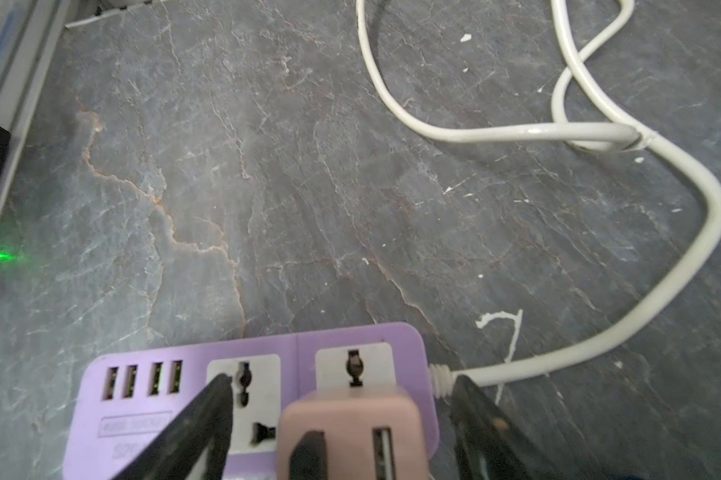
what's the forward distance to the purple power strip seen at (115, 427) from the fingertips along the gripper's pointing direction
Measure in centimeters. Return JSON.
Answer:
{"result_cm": 1.1}
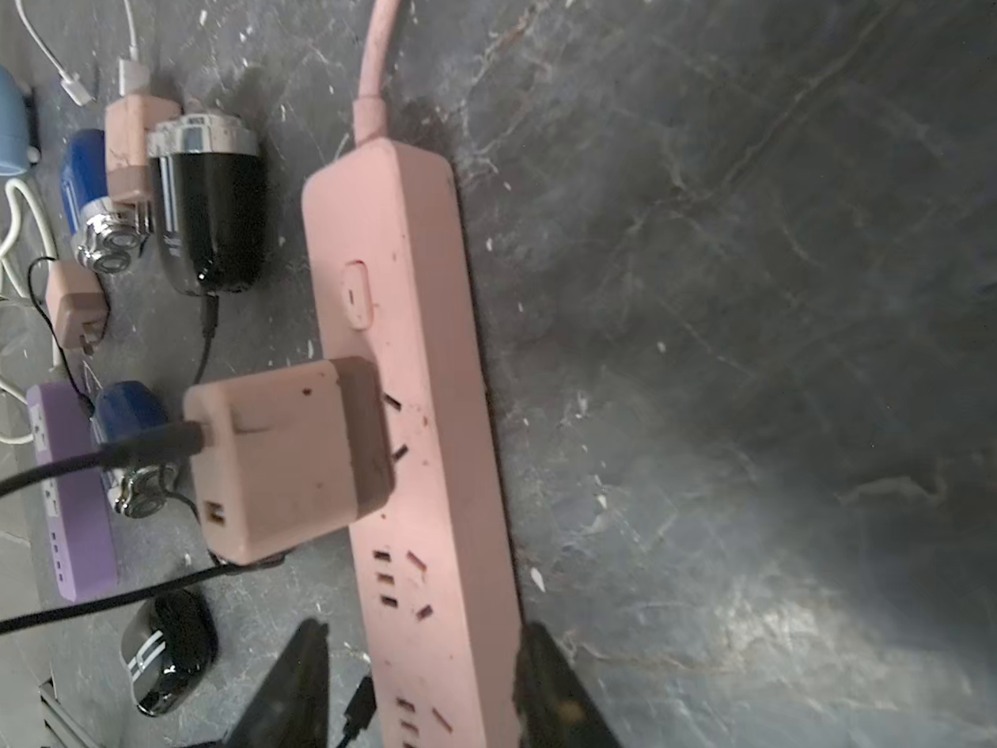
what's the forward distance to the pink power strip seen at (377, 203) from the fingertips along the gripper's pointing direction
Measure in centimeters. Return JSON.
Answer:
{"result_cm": 8.5}
